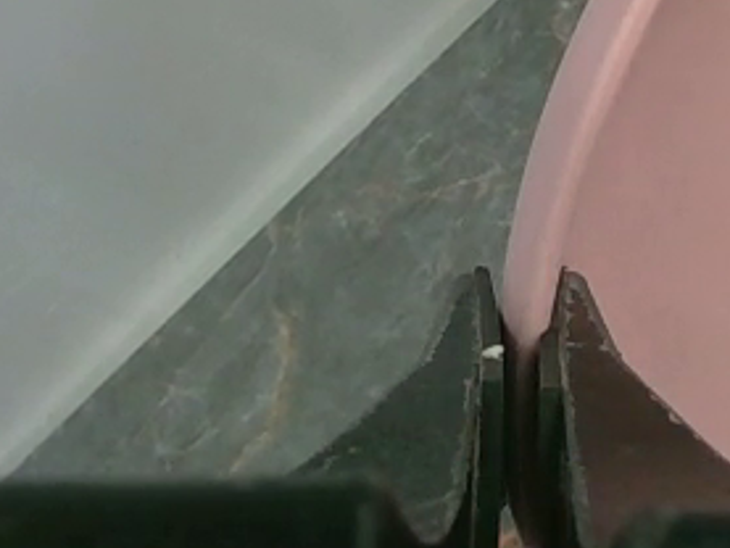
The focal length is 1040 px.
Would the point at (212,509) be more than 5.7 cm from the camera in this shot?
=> no
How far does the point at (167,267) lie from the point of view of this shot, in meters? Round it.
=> 0.71
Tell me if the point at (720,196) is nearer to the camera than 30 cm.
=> yes
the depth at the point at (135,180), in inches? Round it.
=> 26
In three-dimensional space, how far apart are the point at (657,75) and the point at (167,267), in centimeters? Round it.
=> 60
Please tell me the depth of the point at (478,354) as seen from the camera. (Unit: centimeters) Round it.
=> 11
